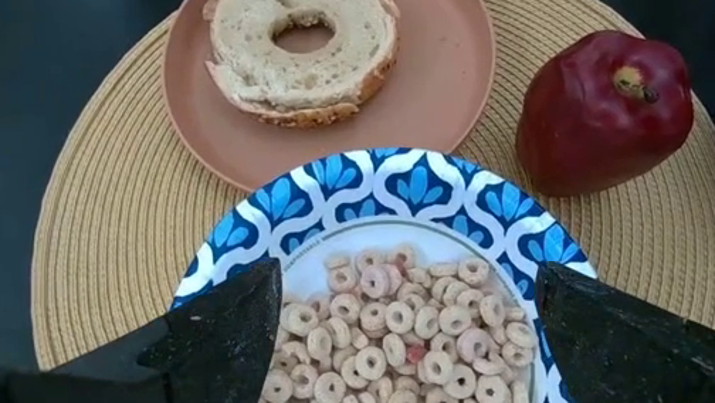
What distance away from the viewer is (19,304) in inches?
9.52

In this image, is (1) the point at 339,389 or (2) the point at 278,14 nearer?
(1) the point at 339,389

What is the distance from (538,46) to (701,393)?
10.03 inches

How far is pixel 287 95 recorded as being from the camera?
24.2cm

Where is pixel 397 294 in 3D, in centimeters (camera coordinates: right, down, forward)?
(1.9, 4.4, 21.7)

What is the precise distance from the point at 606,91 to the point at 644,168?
0.038 meters

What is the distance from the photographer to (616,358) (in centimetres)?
7.6

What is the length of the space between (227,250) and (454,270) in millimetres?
104

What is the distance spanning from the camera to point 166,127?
0.883 feet

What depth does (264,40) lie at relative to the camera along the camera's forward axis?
26.0cm

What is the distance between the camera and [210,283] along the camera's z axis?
195 mm

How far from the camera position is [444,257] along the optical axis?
0.738 feet

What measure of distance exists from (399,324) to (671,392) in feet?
0.466

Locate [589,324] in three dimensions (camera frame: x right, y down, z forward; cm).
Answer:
(4.3, 2.3, 8.3)

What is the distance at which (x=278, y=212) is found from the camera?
0.673ft

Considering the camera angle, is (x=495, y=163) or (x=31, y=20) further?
(x=31, y=20)

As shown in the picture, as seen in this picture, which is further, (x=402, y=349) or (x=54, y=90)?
(x=54, y=90)

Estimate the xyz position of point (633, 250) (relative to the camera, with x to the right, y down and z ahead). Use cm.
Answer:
(13.9, 2.5, 22.6)

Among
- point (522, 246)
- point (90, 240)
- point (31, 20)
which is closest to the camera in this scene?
point (522, 246)

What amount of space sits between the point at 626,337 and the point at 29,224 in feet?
0.951

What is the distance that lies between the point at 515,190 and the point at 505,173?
0.053 m

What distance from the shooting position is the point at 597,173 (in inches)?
7.49

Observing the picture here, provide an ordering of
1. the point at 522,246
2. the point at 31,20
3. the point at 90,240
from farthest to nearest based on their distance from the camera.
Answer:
the point at 31,20, the point at 90,240, the point at 522,246
